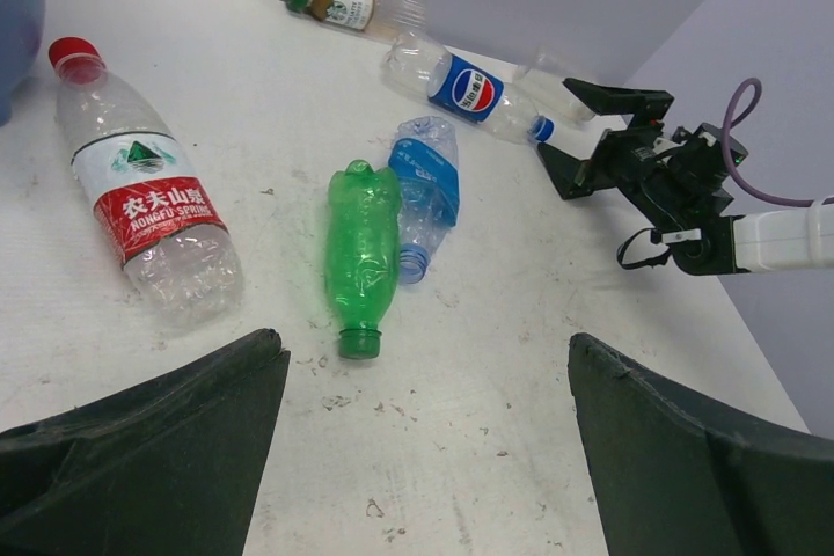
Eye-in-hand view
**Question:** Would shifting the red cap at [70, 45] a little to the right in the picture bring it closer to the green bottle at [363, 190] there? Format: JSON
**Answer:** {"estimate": "yes"}

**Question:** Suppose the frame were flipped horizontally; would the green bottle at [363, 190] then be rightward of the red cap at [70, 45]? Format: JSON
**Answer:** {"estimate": "no"}

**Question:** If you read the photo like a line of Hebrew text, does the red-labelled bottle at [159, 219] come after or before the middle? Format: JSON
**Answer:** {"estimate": "after"}

